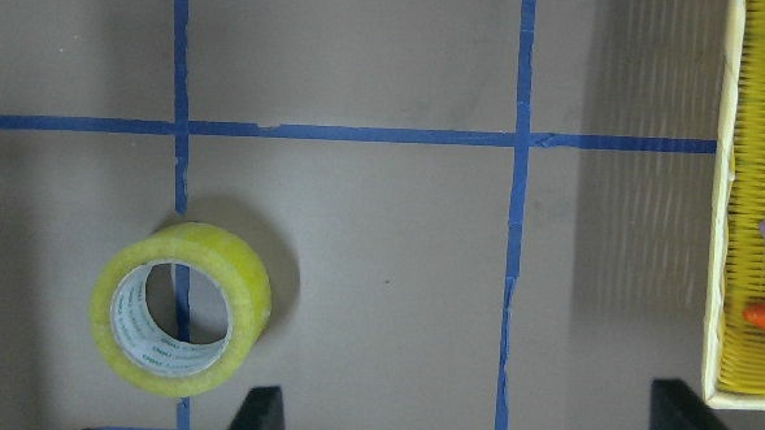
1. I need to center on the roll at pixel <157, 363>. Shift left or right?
left
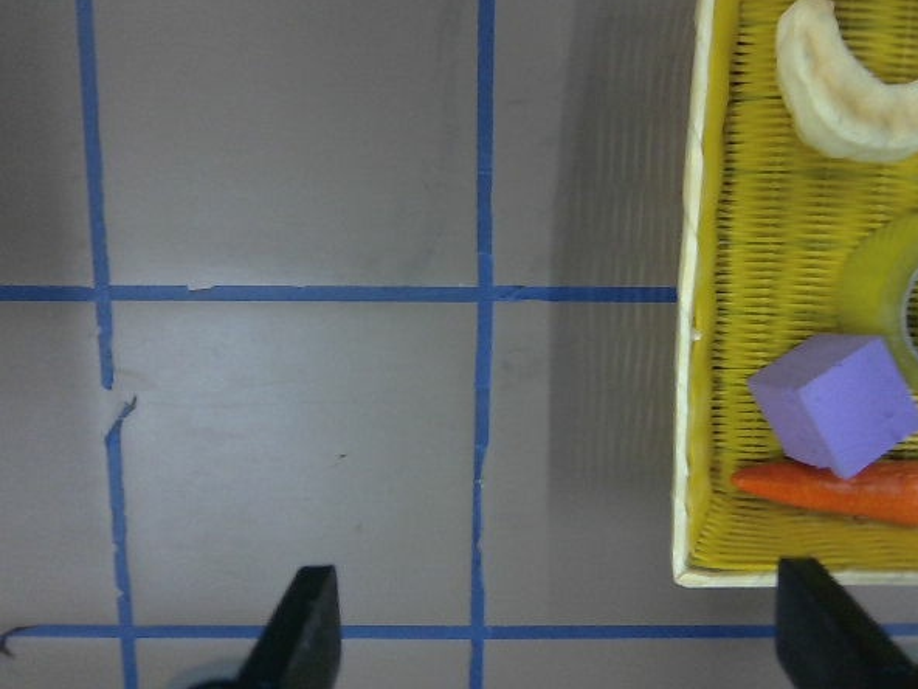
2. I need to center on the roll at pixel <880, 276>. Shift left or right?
right
